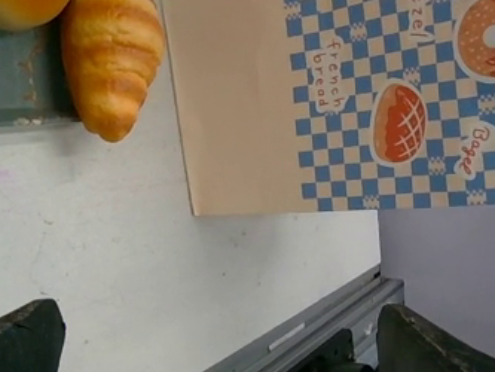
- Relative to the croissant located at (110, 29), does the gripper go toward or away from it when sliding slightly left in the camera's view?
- toward
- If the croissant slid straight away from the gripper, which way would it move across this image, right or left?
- left
